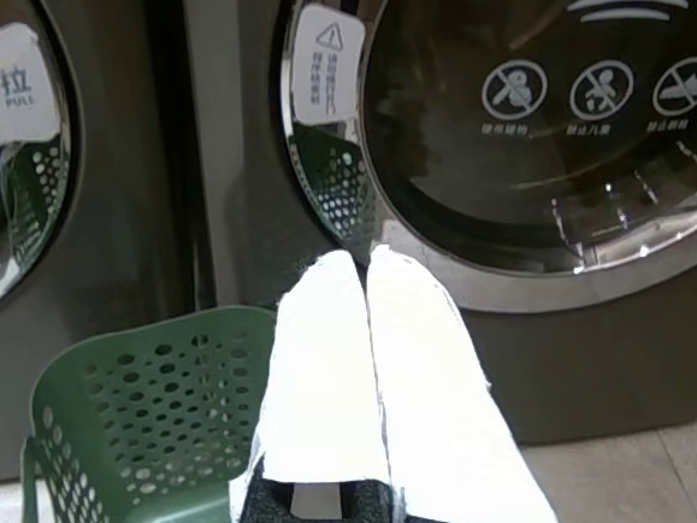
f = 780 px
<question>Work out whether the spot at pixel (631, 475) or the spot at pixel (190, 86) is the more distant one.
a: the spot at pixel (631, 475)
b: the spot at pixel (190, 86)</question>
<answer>a</answer>
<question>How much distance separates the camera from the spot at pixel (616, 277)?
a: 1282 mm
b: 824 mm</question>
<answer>b</answer>
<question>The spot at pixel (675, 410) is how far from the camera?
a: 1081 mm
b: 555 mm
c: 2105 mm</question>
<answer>a</answer>
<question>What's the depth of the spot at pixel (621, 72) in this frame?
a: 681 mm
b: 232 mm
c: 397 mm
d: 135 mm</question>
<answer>a</answer>
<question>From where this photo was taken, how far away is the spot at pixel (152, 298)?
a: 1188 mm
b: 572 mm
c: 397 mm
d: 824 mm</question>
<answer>d</answer>
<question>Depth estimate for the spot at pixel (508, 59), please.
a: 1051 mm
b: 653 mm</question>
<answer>b</answer>
